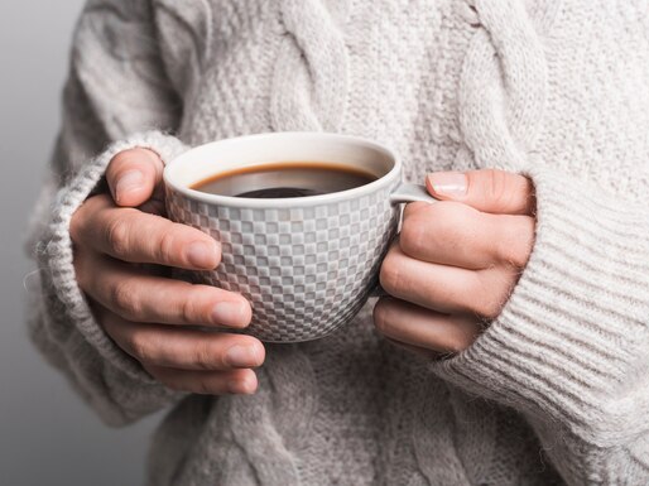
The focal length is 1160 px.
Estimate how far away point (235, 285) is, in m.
0.484
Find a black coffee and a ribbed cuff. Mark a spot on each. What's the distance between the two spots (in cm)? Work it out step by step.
Black coffee: pixel (284, 181), depth ≈ 53.1 cm
Ribbed cuff: pixel (571, 306), depth ≈ 50.8 cm
Offset in the image plane ≈ 14.0 cm
Depth offset = 53.1 - 50.8 = 2.3 cm
Total distance = sqrt(offset in the image plane^2 + depth offset^2) = sqrt(14.0^2 + 2.3^2) = 14.2 cm
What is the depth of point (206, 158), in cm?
52.3
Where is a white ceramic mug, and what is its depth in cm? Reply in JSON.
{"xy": [298, 231], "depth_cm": 46.4}
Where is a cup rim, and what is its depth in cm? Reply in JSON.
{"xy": [294, 200], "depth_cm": 45.8}
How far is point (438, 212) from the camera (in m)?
0.496
